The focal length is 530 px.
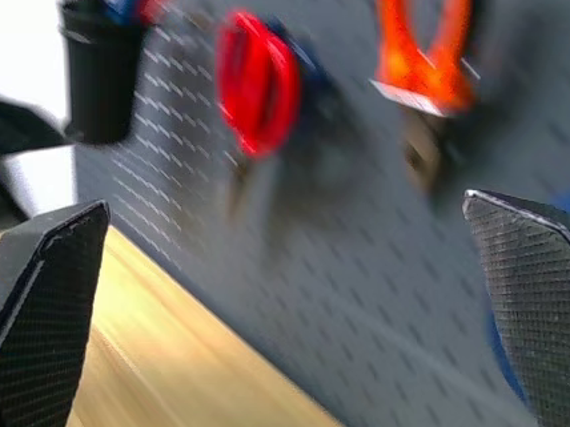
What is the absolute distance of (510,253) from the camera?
9.5cm

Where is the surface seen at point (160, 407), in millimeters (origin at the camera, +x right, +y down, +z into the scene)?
(-103, 159, 431)

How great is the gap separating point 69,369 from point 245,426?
0.37m

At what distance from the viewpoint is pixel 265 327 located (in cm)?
50.7

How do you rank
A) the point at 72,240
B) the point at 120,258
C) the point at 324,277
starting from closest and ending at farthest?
the point at 72,240
the point at 324,277
the point at 120,258

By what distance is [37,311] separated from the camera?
6.8 cm

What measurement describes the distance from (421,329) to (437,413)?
0.204 feet

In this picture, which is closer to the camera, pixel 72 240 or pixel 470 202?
pixel 72 240

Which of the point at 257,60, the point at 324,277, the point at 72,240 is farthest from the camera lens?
the point at 324,277

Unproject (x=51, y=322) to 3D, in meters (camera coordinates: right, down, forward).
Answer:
(-0.033, 0.015, 0.072)

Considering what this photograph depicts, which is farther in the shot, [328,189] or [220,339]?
[220,339]

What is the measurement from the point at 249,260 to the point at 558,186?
28.9 centimetres

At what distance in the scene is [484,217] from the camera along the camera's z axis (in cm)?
10.4

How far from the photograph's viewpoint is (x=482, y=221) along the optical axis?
0.10m

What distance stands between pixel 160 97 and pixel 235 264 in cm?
18.5

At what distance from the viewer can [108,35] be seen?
0.40m

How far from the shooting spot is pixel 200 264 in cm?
56.7

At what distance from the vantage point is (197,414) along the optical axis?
42.8 cm

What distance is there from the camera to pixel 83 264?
0.08 meters

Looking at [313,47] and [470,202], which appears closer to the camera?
[470,202]

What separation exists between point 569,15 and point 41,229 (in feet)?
0.81

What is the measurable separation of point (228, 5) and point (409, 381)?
1.035 feet

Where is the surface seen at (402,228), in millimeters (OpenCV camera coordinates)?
(73, 9, 340)
